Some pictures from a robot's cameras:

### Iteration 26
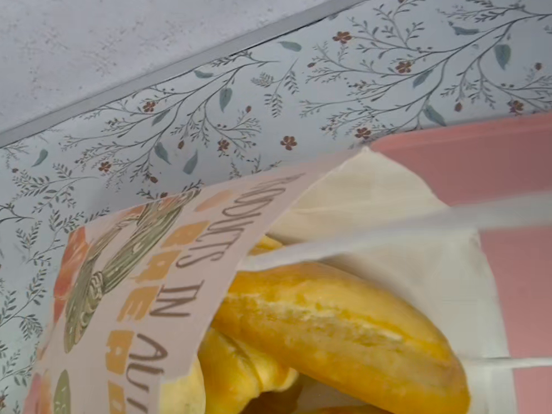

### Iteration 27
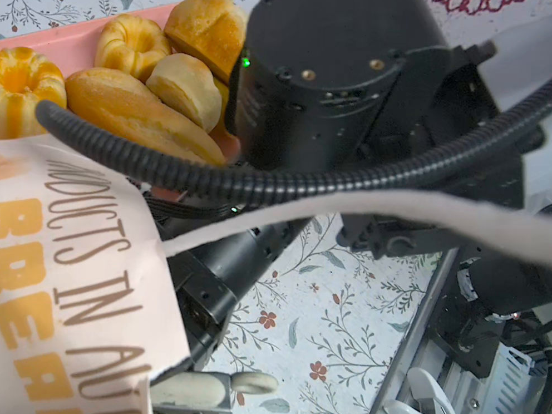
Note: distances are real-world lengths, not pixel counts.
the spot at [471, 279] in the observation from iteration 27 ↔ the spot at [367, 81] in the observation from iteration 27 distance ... 43.0 cm
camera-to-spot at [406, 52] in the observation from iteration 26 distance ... 51.1 cm
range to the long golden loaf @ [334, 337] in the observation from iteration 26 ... 17.7 cm
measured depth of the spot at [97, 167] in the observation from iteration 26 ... 42.5 cm
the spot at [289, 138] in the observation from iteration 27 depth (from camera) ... 15.8 cm
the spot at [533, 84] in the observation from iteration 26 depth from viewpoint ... 49.7 cm
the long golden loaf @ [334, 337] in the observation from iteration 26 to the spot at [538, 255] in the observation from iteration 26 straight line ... 30.2 cm
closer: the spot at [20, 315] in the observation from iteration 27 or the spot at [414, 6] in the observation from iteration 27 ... the spot at [20, 315] in the observation from iteration 27
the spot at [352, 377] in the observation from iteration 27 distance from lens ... 39.4 cm
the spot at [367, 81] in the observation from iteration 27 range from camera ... 14.5 cm
